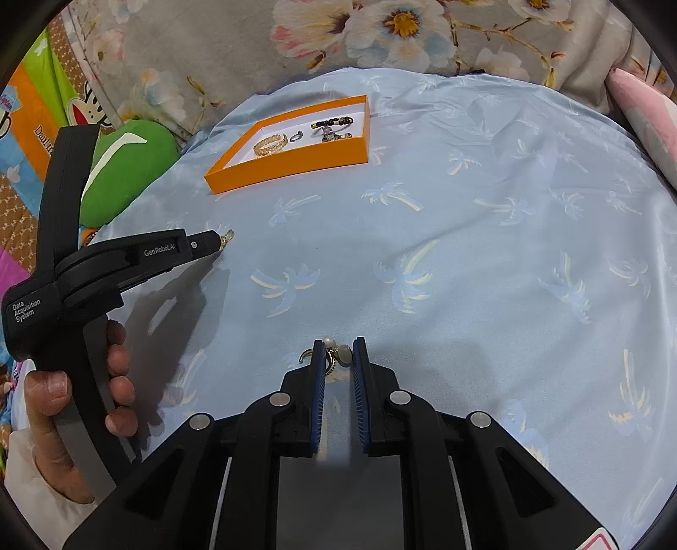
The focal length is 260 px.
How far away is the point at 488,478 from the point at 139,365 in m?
0.220

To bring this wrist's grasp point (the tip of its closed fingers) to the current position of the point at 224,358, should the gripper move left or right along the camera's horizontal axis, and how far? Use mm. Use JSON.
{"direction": "left", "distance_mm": 70}

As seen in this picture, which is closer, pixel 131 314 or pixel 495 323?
pixel 495 323

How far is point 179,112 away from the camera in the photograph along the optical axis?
47.1 centimetres

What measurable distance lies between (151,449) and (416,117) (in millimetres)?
460

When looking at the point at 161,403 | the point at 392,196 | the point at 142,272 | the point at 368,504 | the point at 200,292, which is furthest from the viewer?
the point at 392,196

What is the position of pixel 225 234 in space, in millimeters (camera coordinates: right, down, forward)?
(-109, -47, 230)

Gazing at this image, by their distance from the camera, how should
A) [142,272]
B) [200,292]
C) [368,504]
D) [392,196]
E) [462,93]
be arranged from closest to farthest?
[368,504], [142,272], [200,292], [392,196], [462,93]

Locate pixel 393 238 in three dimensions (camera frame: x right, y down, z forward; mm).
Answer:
(36, -31, 175)

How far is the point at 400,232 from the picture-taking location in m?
0.176

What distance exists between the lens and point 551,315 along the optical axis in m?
0.109

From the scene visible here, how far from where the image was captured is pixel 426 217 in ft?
0.593

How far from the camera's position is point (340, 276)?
0.163 metres

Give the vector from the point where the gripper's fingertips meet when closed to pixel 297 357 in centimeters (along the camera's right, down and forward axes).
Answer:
(-2.4, 0.2, 0.4)

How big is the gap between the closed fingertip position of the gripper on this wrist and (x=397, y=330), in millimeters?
31

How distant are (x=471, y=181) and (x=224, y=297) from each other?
22.4cm

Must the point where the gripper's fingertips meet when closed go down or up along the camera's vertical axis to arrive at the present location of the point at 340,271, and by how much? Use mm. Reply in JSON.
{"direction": "up", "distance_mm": 45}

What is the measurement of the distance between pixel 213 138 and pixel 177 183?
0.167m

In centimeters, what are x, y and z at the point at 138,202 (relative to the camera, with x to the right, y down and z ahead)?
(-42.9, -17.4, 41.5)

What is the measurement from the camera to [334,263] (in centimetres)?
17.1

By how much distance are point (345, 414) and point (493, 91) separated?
19.74 inches

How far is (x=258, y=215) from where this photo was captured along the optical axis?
236 mm

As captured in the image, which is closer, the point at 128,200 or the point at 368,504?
the point at 368,504

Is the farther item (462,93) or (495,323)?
(462,93)

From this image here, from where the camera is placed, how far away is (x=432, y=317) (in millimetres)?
130

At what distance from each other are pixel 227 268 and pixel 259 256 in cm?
2.9

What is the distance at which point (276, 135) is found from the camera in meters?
0.370
